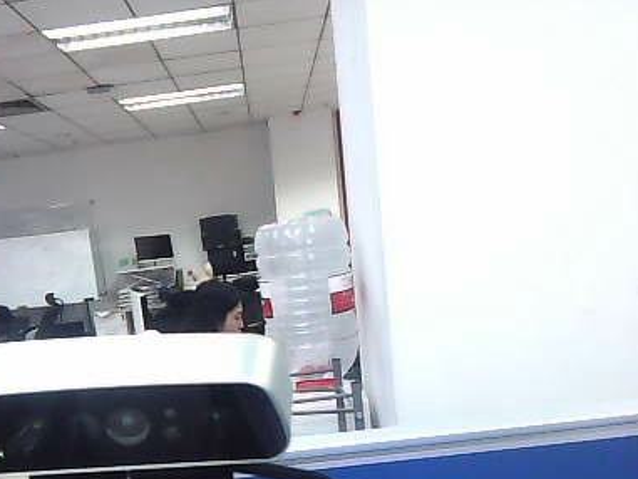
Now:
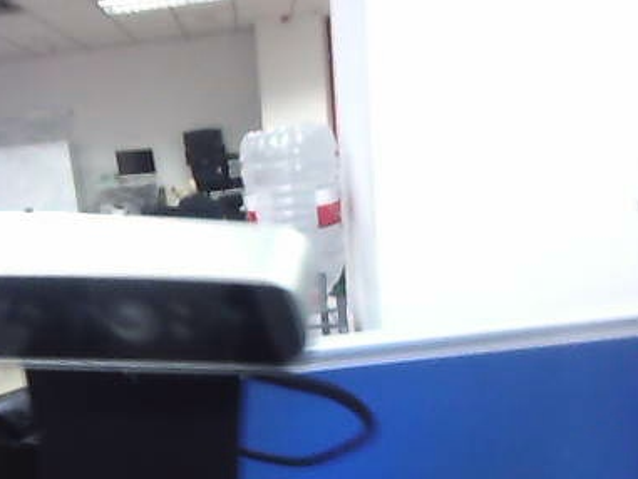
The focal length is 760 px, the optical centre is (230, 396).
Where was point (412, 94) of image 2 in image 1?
[417, 188]
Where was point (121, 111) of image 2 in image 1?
[139, 200]
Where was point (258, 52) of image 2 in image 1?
[271, 144]
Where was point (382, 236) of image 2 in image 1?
[392, 323]
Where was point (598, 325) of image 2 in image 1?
[601, 424]
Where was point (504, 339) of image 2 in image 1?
[508, 437]
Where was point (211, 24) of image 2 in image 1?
[226, 118]
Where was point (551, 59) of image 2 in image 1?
[551, 154]
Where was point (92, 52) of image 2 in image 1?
[113, 146]
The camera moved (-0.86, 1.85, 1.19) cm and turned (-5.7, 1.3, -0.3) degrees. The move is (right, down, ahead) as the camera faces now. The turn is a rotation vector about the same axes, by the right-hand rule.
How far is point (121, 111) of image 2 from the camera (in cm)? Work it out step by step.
Same point in image 1: (139, 200)
Lens distortion: small
Without the rotation = (139, 200) rotated by (5.7, -1.3, 0.3) degrees = (120, 116)
Parallax in y = 116 - 111 = 5 px, too small to triangulate
Depth ~ 609.2 cm
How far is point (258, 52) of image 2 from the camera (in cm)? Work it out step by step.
Same point in image 1: (271, 144)
Lens distortion: small
Without the rotation = (271, 144) rotated by (5.7, -1.3, 0.3) degrees = (257, 57)
Parallax in y = 57 - 52 = 5 px, too small to triangulate
Depth ~ 598.3 cm
